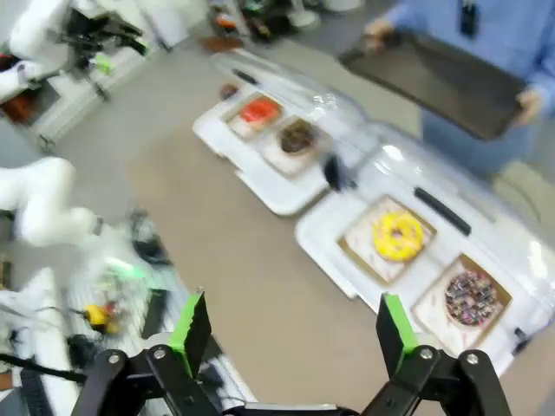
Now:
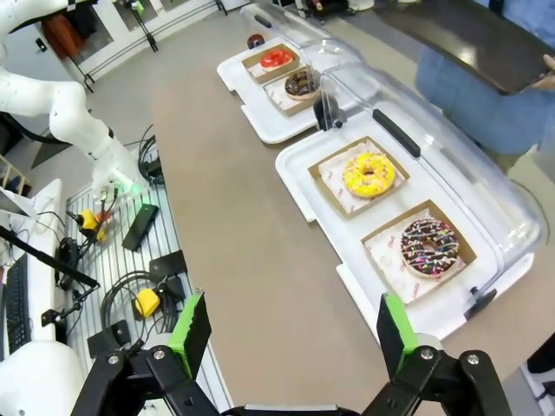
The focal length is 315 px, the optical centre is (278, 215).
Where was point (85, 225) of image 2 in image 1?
[93, 321]
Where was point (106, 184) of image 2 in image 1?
[104, 273]
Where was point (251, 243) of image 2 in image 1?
[294, 328]
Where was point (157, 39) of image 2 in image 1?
[104, 88]
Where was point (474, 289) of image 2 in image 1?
[518, 330]
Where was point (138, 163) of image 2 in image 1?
[132, 244]
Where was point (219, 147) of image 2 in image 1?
[226, 225]
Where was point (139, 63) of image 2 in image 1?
[94, 117]
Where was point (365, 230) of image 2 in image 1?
[408, 296]
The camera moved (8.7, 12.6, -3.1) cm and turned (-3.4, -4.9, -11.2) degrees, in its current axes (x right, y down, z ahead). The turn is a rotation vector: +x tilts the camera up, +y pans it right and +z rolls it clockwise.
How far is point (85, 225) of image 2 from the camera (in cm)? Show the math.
Match in image 1: (93, 321)
Lens distortion: too large to triangulate
Depth ≈ 83.9 cm
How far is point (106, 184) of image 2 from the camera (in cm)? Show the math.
Match in image 1: (104, 273)
Lens distortion: too large to triangulate
Depth ≈ 90.8 cm
